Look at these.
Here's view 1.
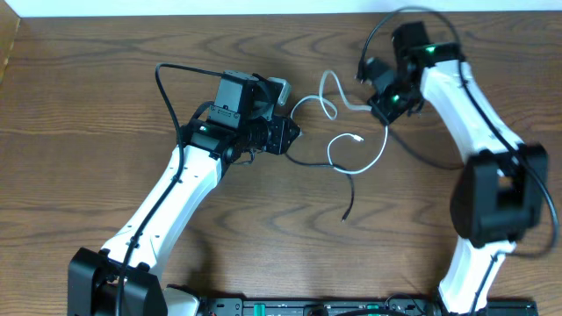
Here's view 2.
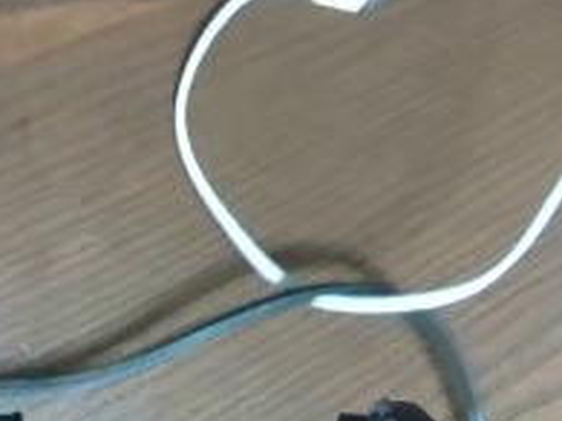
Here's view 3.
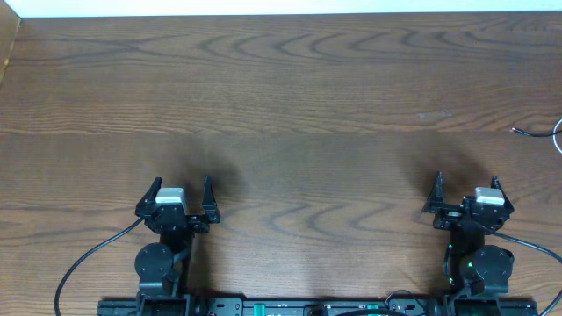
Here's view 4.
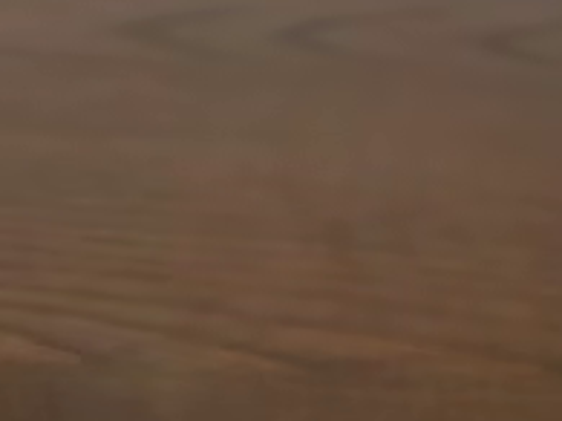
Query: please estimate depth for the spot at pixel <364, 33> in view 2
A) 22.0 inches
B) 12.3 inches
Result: B
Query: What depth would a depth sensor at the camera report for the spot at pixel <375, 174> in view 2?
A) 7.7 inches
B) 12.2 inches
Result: B
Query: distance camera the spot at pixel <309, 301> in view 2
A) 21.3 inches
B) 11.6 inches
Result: B
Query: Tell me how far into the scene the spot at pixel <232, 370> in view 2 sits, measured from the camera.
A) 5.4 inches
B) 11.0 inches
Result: B
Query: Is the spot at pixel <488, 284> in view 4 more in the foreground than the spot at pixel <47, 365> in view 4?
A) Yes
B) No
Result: B
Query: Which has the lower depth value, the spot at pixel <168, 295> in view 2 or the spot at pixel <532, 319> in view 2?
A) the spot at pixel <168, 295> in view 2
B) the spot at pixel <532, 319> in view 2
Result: A
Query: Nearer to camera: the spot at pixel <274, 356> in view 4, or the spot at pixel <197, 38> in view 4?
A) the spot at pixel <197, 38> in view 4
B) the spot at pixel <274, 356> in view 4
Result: B
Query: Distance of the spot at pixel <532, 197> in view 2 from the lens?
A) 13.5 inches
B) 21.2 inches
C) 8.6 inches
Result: A
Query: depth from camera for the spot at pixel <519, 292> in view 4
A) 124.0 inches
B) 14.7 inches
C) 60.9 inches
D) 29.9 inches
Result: B
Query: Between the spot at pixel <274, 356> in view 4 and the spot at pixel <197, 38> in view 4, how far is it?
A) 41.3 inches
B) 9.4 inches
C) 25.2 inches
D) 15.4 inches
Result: B
